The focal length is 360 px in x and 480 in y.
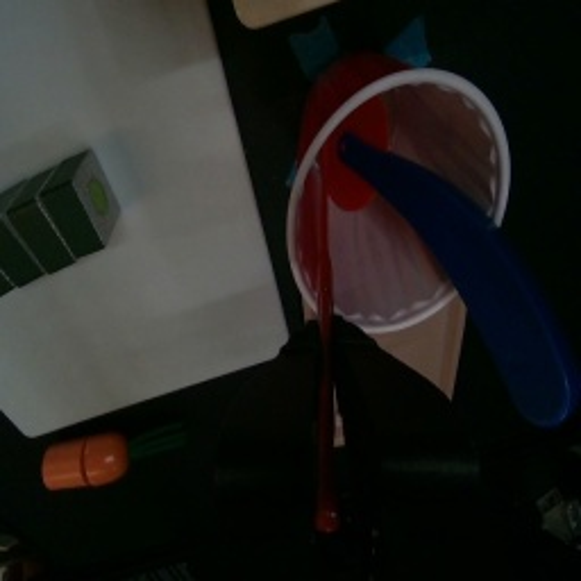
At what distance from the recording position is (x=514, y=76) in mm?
256

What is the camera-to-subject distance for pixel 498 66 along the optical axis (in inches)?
9.87

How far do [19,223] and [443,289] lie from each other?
0.26 metres

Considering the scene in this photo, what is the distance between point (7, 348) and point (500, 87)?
42.8 centimetres

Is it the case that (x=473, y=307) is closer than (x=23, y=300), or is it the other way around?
(x=473, y=307)

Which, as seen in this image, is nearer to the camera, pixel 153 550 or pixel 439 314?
pixel 439 314

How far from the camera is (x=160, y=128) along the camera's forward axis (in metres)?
0.24

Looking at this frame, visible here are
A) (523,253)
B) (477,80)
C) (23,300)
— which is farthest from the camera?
(523,253)

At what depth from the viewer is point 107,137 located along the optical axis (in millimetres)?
234

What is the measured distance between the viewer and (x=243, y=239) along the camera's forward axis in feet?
0.94

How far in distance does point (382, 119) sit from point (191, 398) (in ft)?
0.90

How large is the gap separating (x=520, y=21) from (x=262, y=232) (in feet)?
0.69

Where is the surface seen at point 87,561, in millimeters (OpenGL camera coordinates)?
(-291, -287, -497)

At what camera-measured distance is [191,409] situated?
0.38m

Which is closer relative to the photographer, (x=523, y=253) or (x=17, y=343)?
(x=17, y=343)

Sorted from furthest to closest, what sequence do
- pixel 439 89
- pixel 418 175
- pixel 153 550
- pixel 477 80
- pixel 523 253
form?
1. pixel 153 550
2. pixel 523 253
3. pixel 477 80
4. pixel 418 175
5. pixel 439 89

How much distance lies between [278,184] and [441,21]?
0.446ft

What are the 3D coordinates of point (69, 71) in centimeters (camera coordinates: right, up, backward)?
(-13.5, 10.0, -21.3)

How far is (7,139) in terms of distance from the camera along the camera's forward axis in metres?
0.23

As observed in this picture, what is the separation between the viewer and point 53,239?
223 millimetres

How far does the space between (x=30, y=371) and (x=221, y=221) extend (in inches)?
8.25

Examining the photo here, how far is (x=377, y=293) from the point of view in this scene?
0.22 meters

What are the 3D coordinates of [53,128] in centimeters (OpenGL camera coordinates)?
(-15.4, 7.9, -22.6)
